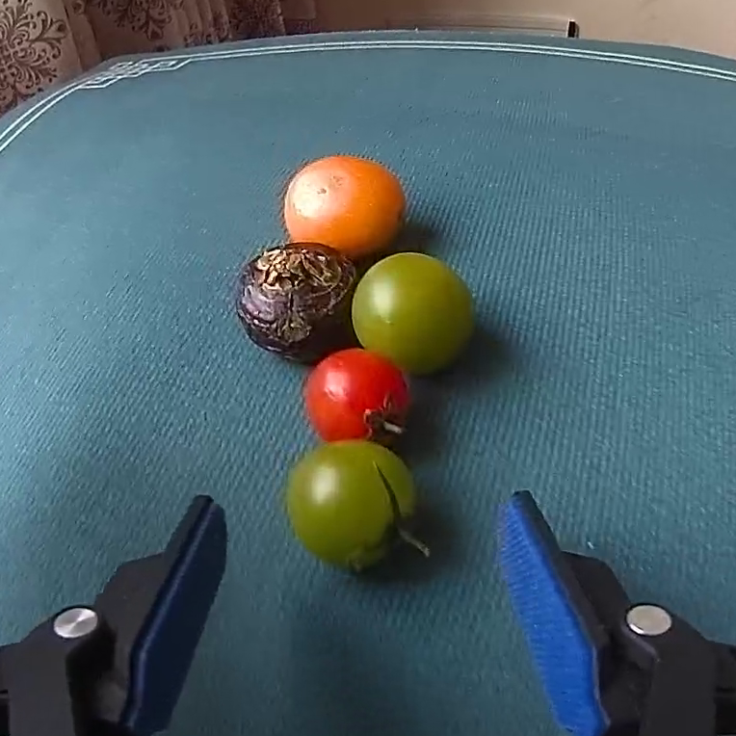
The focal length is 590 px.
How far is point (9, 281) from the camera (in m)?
0.229
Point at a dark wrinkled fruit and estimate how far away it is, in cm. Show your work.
Position in the image: (296, 289)
Edges: (290, 358), (298, 243)
Size in the image = √((298 − 290)² + (358 − 243)²) = 115 px
Real size ≈ 3.6 cm
Distance from the camera = focal length × real size / size in the image = 590 × 3.6 / 115 = 18.5 cm
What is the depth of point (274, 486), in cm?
15.5
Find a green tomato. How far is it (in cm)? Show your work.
Position in the image: (413, 311)
Edges: (360, 281), (468, 341)
Size in the image = √((468 − 360)² + (341 − 281)²) = 124 px
Real size ≈ 3.4 cm
Distance from the camera = focal length × real size / size in the image = 590 × 3.4 / 124 = 16.2 cm
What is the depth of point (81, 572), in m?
0.141
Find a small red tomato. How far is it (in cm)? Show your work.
Position in the image: (354, 393)
Edges: (304, 397), (409, 390)
Size in the image = √((409 − 304)² + (397 − 390)²) = 105 px
Real size ≈ 2.7 cm
Distance from the camera = focal length × real size / size in the image = 590 × 2.7 / 105 = 15.2 cm
